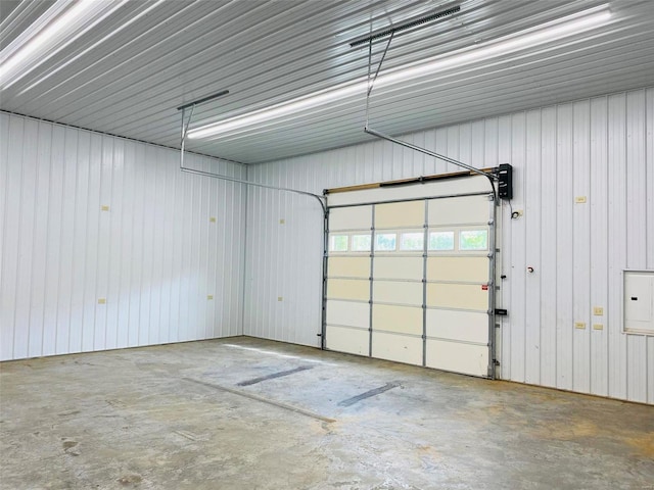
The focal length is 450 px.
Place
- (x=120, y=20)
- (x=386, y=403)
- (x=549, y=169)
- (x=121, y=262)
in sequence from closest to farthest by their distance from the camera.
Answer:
(x=120, y=20) < (x=386, y=403) < (x=549, y=169) < (x=121, y=262)

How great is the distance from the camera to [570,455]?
3.75 metres

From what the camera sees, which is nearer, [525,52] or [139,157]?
[525,52]

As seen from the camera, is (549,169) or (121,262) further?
(121,262)

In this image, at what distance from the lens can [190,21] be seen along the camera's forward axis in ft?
14.0

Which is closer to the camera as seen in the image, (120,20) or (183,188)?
(120,20)

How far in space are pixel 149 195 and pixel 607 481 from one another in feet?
26.4

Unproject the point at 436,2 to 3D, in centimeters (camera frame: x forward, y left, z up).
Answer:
(389, -94, 209)

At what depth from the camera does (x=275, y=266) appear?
9617mm

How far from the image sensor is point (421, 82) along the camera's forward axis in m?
5.58

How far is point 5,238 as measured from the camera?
22.6 ft

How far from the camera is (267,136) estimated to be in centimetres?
802

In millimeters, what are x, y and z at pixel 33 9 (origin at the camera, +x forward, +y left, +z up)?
(4152, 2695, 2161)

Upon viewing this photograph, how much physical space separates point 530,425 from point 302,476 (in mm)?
2511

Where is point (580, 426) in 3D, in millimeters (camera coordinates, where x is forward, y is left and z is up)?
(4496, -2523, -1802)

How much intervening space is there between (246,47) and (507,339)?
509 centimetres

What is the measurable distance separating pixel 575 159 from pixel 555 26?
2.25 meters

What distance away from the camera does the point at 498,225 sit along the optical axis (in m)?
6.59

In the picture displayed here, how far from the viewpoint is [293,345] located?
8992 millimetres

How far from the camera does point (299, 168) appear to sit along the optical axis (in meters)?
9.34

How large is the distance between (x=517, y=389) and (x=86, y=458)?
16.4 feet

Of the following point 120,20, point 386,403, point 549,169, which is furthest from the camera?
point 549,169

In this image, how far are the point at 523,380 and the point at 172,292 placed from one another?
6414 millimetres
